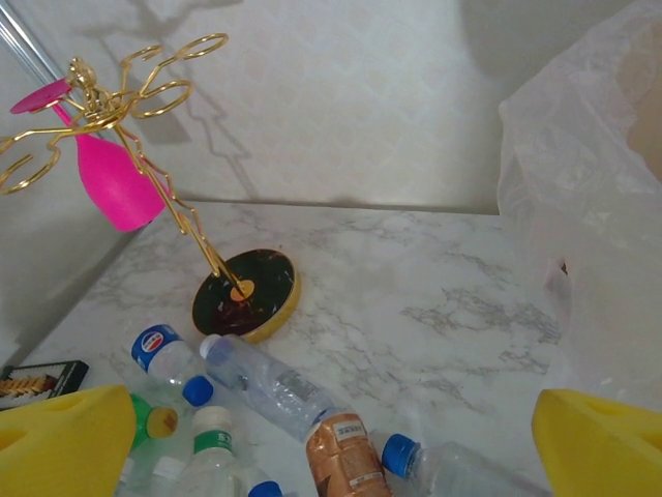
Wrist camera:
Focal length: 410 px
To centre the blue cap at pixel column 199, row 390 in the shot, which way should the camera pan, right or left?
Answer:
Left.
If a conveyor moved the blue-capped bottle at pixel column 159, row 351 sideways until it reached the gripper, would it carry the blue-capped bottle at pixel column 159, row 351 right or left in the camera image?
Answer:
Right.
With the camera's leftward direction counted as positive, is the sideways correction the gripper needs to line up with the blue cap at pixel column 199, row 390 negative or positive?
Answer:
Positive.
